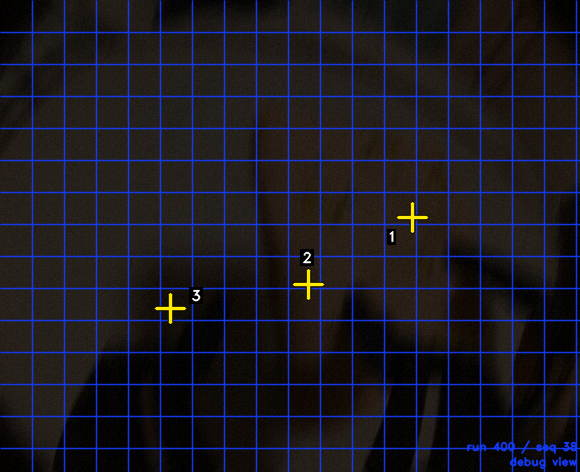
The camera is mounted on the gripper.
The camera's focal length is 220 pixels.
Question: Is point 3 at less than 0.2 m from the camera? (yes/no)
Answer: yes

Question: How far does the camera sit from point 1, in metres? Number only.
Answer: 0.145

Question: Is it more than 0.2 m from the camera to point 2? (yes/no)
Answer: no

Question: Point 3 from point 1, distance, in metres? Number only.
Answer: 0.167

